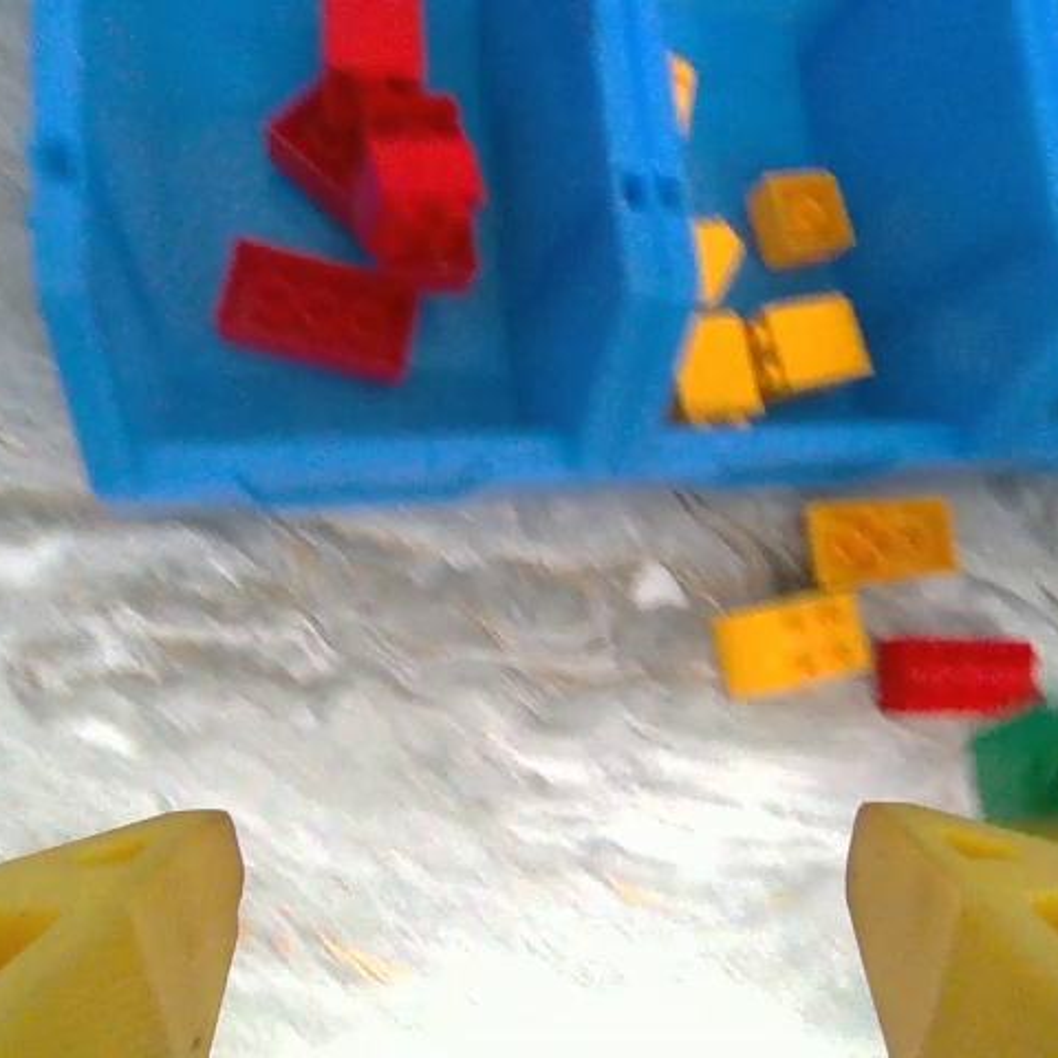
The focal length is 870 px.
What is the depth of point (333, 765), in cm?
29.4
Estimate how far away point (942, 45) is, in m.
0.32
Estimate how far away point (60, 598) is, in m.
0.28
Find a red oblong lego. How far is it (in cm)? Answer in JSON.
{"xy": [931, 677], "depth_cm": 34.0}
